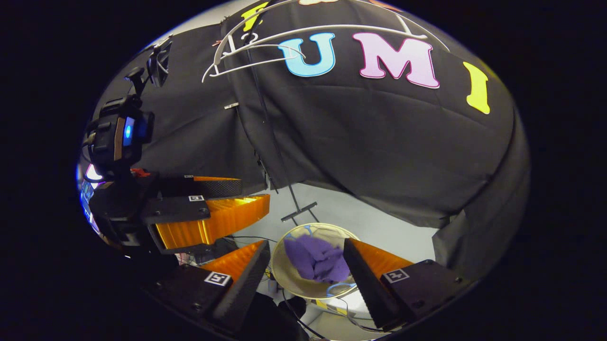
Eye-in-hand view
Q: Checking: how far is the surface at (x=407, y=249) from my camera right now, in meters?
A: 0.504 m
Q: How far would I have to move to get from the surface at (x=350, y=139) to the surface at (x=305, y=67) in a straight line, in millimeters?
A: 427 mm
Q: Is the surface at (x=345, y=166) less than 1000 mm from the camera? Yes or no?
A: Yes
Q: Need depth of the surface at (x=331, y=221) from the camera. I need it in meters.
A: 0.743 m
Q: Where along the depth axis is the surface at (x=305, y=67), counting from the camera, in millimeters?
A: 500 mm
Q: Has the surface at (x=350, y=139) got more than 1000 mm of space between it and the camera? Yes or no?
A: No
